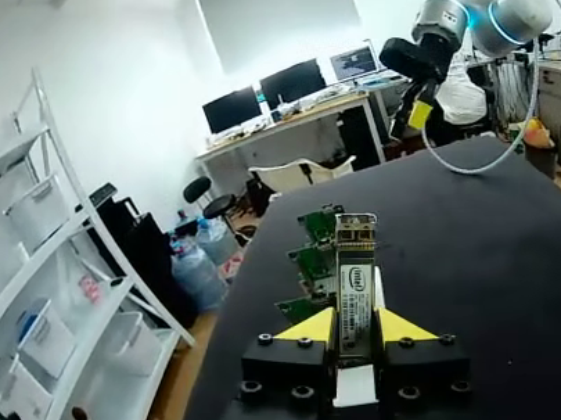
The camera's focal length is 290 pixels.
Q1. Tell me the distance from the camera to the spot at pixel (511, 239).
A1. 34.2 cm, roughly.

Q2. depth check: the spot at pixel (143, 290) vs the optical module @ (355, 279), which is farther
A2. The spot at pixel (143, 290) is farther.

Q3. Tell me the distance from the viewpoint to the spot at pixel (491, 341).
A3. Close to 24.3 cm.

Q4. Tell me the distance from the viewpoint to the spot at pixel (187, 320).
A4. It's roughly 176.9 cm from the lens.

